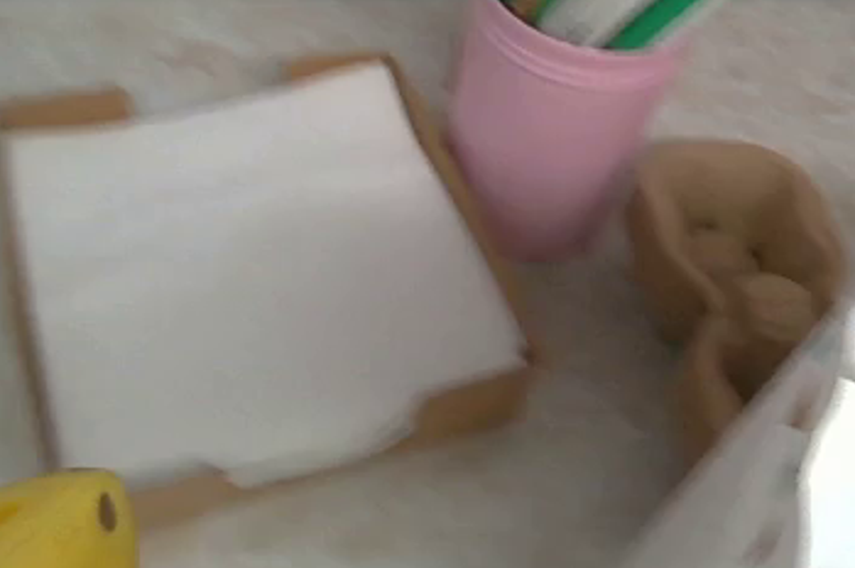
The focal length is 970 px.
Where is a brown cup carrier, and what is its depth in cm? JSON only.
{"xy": [736, 248], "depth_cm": 53.0}
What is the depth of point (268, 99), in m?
0.513
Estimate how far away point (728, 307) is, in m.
0.454
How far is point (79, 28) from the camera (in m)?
0.582
